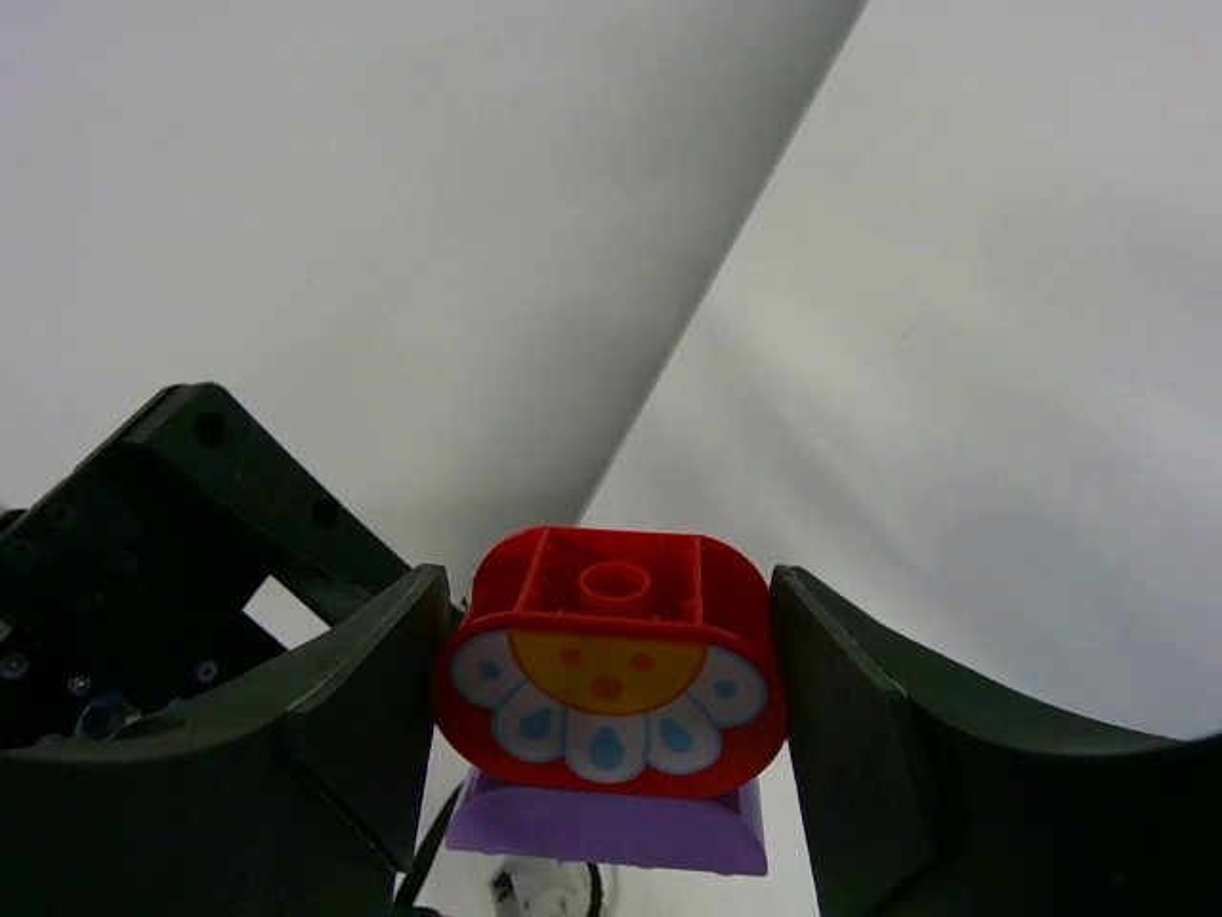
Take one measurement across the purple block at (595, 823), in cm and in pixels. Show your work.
Actual span ≈ 6.0 cm
Endpoints: (454, 820), (763, 828)
Span in pixels = √((763 - 454)² + (828 - 820)²) = 309 px
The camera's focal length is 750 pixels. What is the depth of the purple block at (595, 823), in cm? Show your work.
Depth = focal length · actual span / span in pixels = 750 · 6.0 / 309 = 14.6 cm
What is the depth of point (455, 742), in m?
0.135
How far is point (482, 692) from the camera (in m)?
0.130
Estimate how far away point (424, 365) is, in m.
0.572
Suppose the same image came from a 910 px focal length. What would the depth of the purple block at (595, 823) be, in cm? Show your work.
Depth = focal length · actual span / span in pixels = 910 · 6.0 / 309 = 17.7 cm
